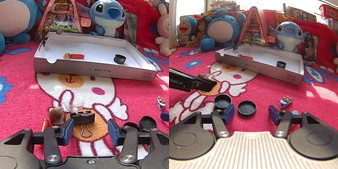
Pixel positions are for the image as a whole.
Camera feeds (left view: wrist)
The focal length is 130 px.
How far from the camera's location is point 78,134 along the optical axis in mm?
167

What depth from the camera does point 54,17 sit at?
410 millimetres

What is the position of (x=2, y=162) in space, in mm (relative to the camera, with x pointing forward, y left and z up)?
(47, 44, -40)

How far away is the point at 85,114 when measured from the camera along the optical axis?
17.6cm

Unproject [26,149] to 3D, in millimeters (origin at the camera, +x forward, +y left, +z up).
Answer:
(65, 36, -39)

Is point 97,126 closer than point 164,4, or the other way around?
point 97,126

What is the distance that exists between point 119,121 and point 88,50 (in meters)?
0.27

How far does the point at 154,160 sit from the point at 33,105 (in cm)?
18.6

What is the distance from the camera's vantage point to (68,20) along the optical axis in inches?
16.59

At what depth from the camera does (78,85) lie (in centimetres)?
25.2

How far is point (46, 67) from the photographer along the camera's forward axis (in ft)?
0.84

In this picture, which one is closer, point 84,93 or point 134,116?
point 134,116

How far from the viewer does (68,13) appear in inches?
16.02

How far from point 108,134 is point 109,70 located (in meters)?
0.15

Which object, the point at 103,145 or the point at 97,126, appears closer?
the point at 103,145

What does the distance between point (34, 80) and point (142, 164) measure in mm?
240

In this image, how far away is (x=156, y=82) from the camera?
0.32 meters
